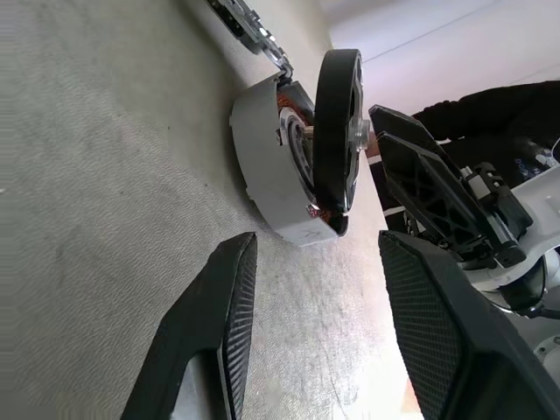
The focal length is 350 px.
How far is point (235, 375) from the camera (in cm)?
7.1
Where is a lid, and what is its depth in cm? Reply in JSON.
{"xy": [241, 21], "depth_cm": 15.5}
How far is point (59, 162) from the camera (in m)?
0.081
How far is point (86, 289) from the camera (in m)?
0.076
